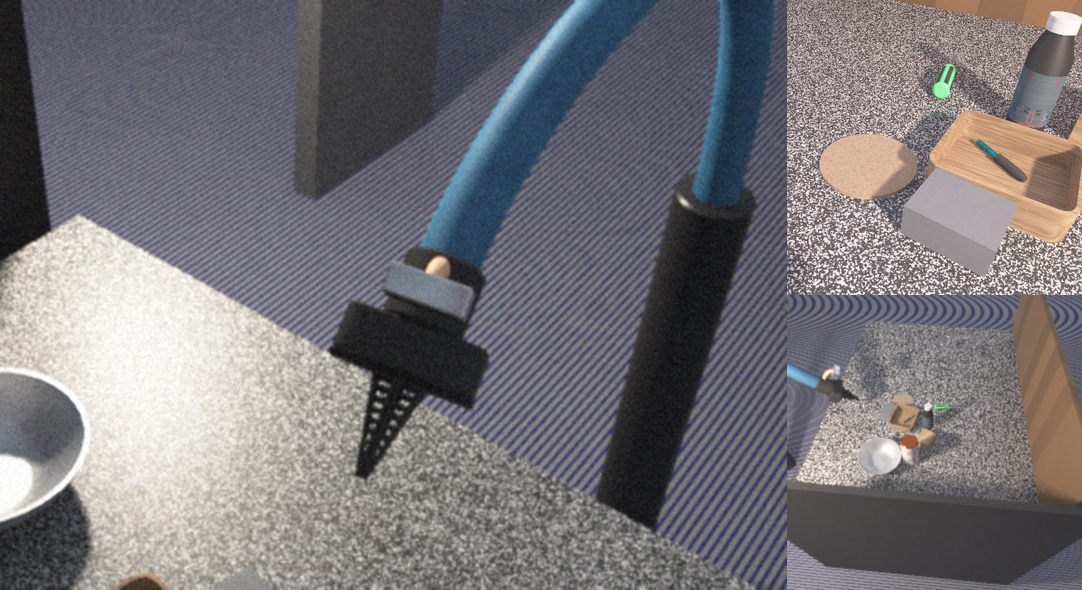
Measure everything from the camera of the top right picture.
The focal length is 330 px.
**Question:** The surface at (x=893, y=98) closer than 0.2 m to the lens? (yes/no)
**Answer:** No.

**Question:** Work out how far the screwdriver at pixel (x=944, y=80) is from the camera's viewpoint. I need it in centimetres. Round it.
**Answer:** 43 cm.

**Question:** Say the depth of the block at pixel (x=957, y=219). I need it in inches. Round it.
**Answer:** 9 in.

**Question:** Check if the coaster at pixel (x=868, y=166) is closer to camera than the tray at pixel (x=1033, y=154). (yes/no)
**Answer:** Yes.

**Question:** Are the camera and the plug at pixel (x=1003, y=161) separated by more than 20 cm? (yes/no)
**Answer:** Yes.

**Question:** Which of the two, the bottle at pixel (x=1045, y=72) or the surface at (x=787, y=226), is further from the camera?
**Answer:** The bottle at pixel (x=1045, y=72).

